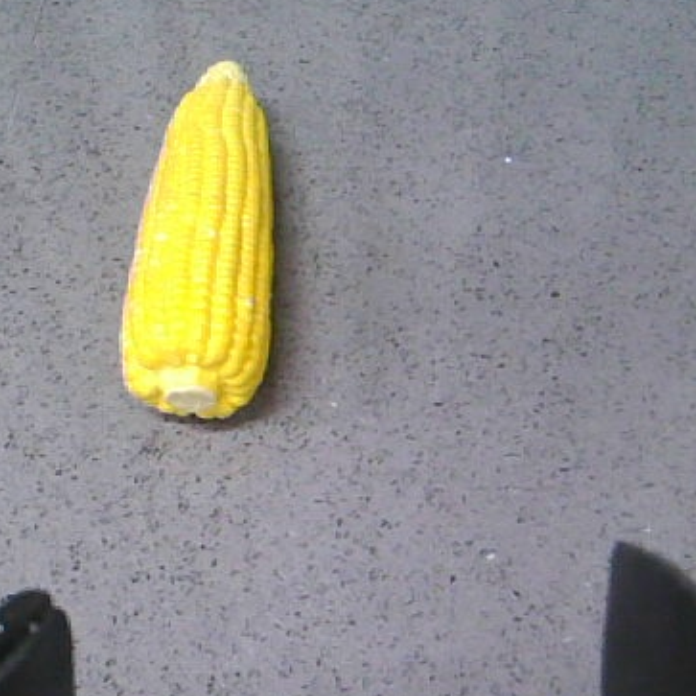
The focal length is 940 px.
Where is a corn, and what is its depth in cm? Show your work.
Position in the image: (198, 305)
Edges: (136, 236), (270, 241)
Size in pixels = sqrt((270 - 136)**2 + (241 - 236)**2) = 134 px
True size ~ 4.9 cm
Depth = focal length * true size / size in pixels = 940 * 4.9 / 134 = 34.4 cm
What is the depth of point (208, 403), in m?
0.317
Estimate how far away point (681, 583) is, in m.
0.110
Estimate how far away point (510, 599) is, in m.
0.298
